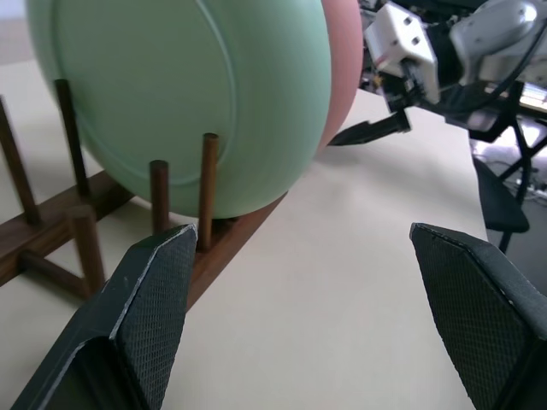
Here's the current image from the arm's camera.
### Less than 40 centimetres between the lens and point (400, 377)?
Yes.

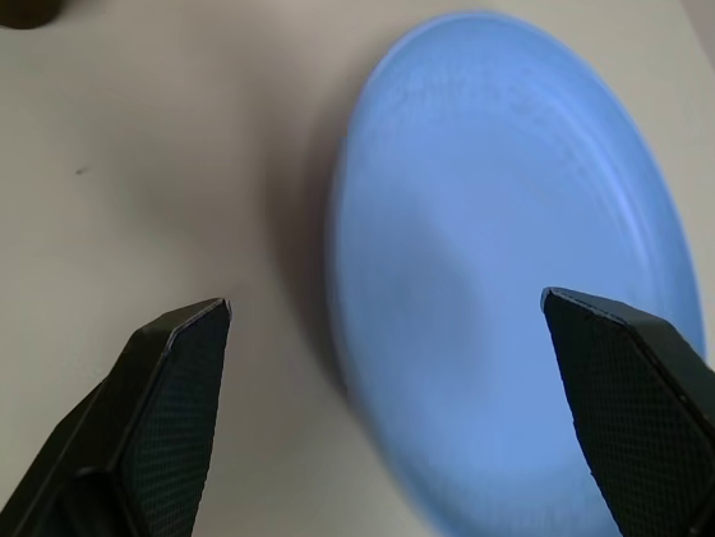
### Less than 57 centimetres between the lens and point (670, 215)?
Yes.

